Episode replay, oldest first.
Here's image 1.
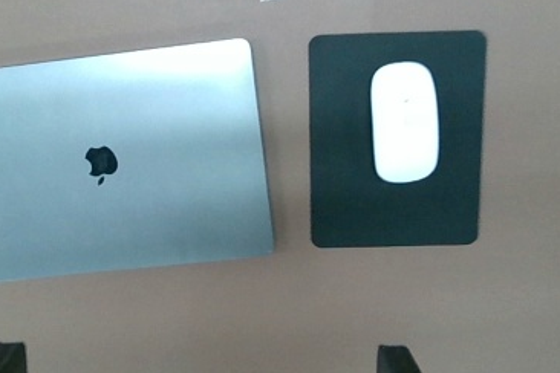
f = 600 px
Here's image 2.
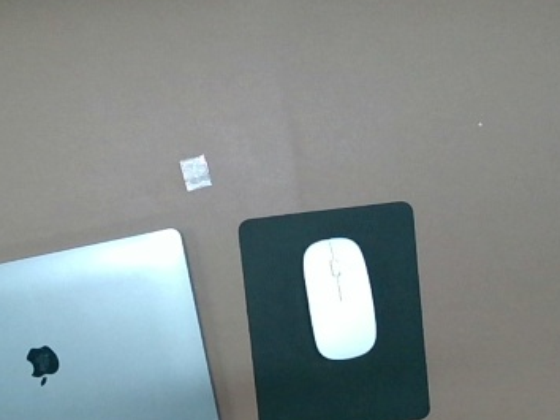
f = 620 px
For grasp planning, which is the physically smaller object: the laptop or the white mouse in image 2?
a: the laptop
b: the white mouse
b
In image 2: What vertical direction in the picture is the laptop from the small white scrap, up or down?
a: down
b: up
a
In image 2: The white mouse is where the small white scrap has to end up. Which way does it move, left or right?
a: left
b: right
b
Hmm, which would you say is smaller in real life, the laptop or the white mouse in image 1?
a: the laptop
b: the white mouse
b
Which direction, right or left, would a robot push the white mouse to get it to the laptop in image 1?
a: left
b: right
a
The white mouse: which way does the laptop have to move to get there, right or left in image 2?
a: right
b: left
a
